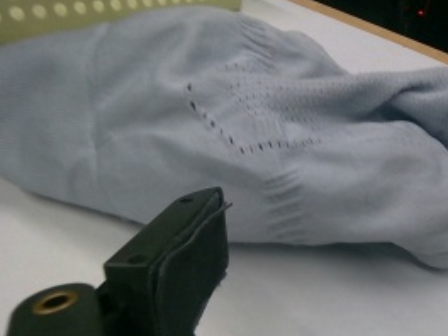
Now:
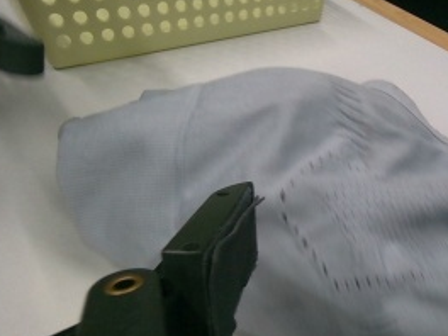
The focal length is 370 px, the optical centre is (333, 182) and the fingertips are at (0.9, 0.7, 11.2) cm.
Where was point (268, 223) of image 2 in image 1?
[179, 112]
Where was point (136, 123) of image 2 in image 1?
[45, 47]
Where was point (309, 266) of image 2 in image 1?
[217, 140]
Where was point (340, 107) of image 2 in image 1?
[245, 33]
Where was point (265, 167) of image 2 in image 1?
[173, 69]
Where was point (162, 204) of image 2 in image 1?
[77, 118]
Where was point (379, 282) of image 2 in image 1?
[280, 146]
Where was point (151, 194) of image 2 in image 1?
[66, 110]
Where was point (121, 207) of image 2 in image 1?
[35, 125]
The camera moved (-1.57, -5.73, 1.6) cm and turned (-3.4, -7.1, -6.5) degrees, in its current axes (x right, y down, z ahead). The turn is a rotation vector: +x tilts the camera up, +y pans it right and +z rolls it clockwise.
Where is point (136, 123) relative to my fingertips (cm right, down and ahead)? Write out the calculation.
Same point in image 1: (45, 47)
Lens distortion: small
Corrected for the turn = (45, 47) rotated by (3.4, 7.1, 6.5) degrees = (123, 6)
Shift in y = 6 - 123 = -117 px
Pixels from centre = 6 - 182 = -176 px
Depth = (focal length * move down - pixels from centre * move ahead) / shift = (370 * (-5.73) - (-176) * 1.6) / (-117) = (-2120.1 - (-281.6)) / (-117) = -1838.5 / (-117) = 15.7 cm
Right of the camera = (x - centre x) * depth / focal length = (136 - 333) * 15.7 / 370 = -8.4 cm
Down from the camera = (y - centre y) * depth / focal length = (123 - 182) * 15.7 / 370 = -2.5 cm
From the fingertips = (right, down, depth) - fingertips = (-8.4, -2.5, 15.7) - (0.9, 0.7, 11.2) = (-9.3, -3.2, 4.5) cm
Would the fingertips close on that exact spot? no
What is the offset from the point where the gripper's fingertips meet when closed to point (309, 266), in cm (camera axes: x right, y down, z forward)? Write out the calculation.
Same point in image 1: (217, 140)
Lens distortion: small
Corrected for the turn = (217, 140) rotated by (3.4, 7.1, 6.5) degrees = (271, 109)
Shift in y = 109 - 266 = -157 px
Pixels from centre = 109 - 182 = -73 px
Depth = (focal length * move down - pixels from centre * move ahead) / shift = (370 * (-5.73) - (-73) * 1.6) / (-157) = (-2120.1 - (-116.8)) / (-157) = -2003.3 / (-157) = 12.8 cm
Right of the camera = (x - centre x) * depth / focal length = (309 - 333) * 12.8 / 370 = -0.8 cm
Down from the camera = (y - centre y) * depth / focal length = (266 - 182) * 12.8 / 370 = 2.9 cm
From the fingertips = (right, down, depth) - fingertips = (-0.8, 2.9, 12.8) - (0.9, 0.7, 11.2) = (-1.7, 2.2, 1.6) cm
Would the fingertips close on that exact spot? no
